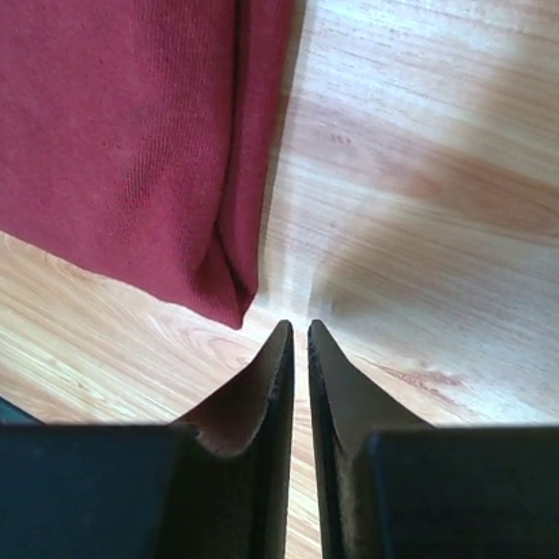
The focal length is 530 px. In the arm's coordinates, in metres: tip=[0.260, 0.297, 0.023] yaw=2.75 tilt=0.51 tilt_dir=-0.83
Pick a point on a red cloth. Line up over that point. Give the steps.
Red cloth: pixel (76, 91)
Where the gripper would land: (314, 317)
Offset right in the picture ≈ -0.049 m
Offset up in the picture ≈ 0.066 m
Picture right, in the arm's axes = (cos(yaw), sin(yaw)) = (cos(2.75), sin(2.75)) = (-0.924, 0.382)
Picture up, in the arm's axes = (-sin(yaw), cos(yaw)) = (-0.382, -0.924)
Move = offset right · picture right + offset up · picture up = -0.049 · (-0.924, 0.382) + 0.066 · (-0.382, -0.924) = (0.020, -0.080) m
Goal = tip + move = (0.260, 0.297) + (0.020, -0.080) = (0.280, 0.217) m
Distance to move = √(0.020² + (-0.080)²) = 0.082 m
Lined up before moving (within 0.02 m)? 0.082 ≥ 0.02, so no
